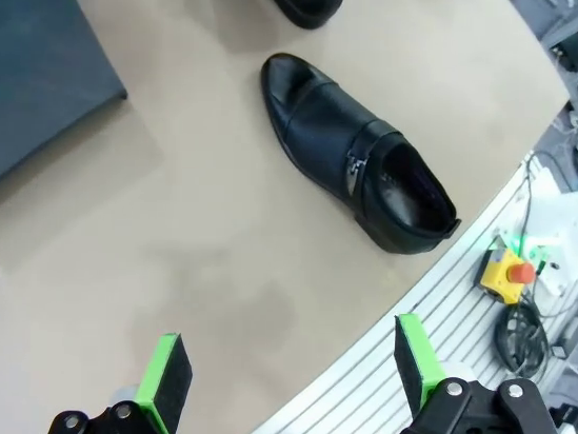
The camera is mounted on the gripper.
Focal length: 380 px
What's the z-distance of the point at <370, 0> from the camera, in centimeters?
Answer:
It's roughly 49.0 centimetres from the lens.
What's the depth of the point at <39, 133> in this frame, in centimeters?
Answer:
It's roughly 29.4 centimetres from the lens.
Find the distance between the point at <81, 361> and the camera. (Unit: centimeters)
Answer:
Around 33.4 centimetres.
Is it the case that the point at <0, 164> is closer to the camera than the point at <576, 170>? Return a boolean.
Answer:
true
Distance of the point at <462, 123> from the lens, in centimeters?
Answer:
The point at <462, 123> sits about 50.1 centimetres away.
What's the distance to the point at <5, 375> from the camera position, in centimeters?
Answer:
That's 30.6 centimetres.
